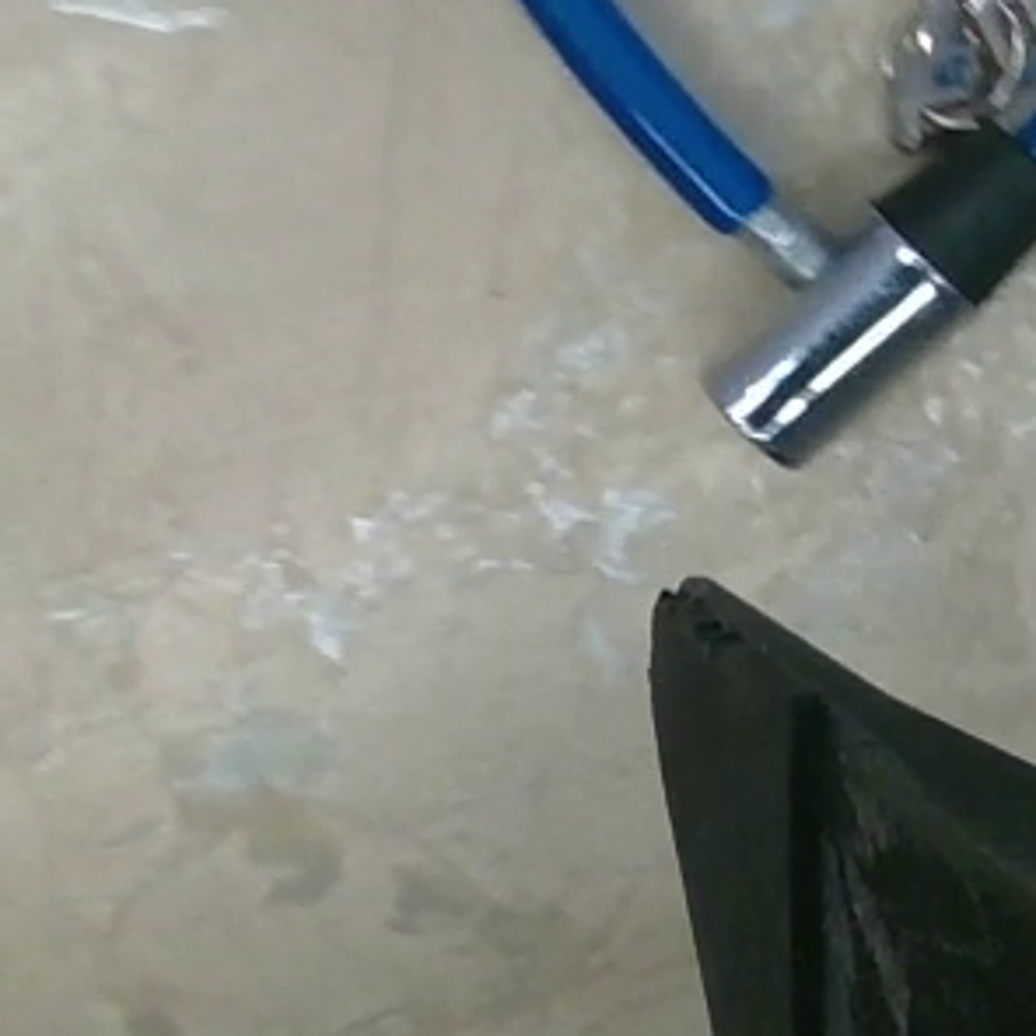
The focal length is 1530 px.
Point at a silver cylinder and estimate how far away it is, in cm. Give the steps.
Pixel: (880, 306)
Opposite edges: (740, 433), (925, 261)
Apparent size = sqrt((925 - 740)^2 + (433 - 261)^2) = 253 px
Actual size: about 3.9 cm
Distance = focal length * actual size / apparent size = 1530 * 3.9 / 253 = 23.6 cm
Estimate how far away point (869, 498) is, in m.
0.272
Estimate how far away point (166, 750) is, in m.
0.331
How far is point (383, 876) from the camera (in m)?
0.329
